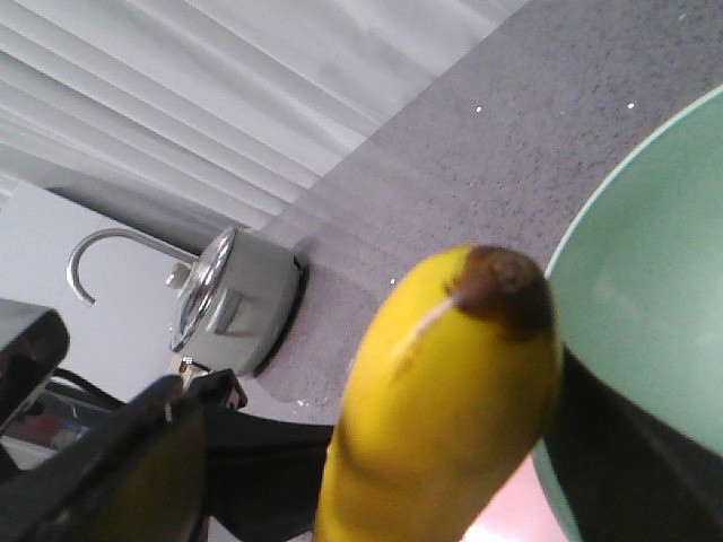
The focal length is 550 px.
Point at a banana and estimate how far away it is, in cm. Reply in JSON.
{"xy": [450, 394], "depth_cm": 9.6}
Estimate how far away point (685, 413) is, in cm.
24.4
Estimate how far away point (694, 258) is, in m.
0.26
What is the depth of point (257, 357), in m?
0.92
